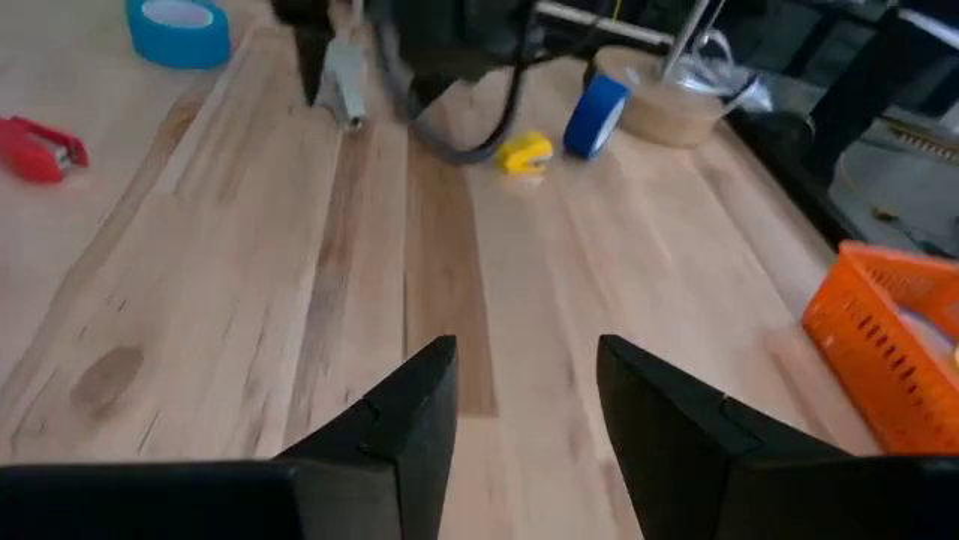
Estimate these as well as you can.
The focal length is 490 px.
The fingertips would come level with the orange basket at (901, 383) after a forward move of 12.5 cm.
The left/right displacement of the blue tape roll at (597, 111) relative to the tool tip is 6.8 cm to the right.
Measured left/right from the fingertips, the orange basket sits 20.9 cm to the right.
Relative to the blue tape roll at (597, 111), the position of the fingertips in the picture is lower.
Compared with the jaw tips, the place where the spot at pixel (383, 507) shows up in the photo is lower.
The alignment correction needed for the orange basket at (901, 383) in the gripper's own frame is 20.9 cm to the right and 9.1 cm down.
